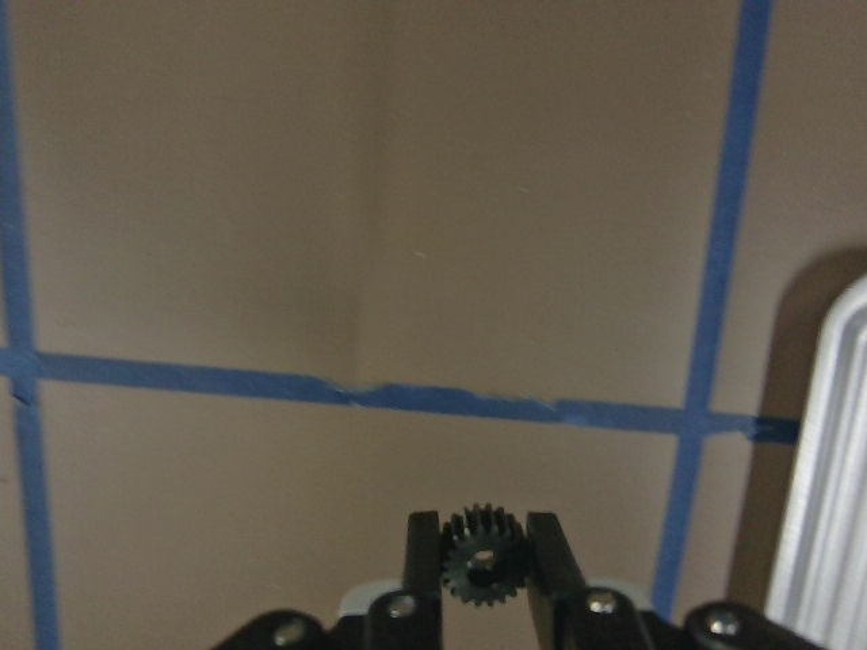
Operator: how wide would u say the gear located at (482, 540) is
A rough figure will do. Spell it out.
Robot: two centimetres
Operator: Distance of the gear located at (482, 540) from the lens? A rough figure will do. Spell it out.
Robot: fourteen centimetres
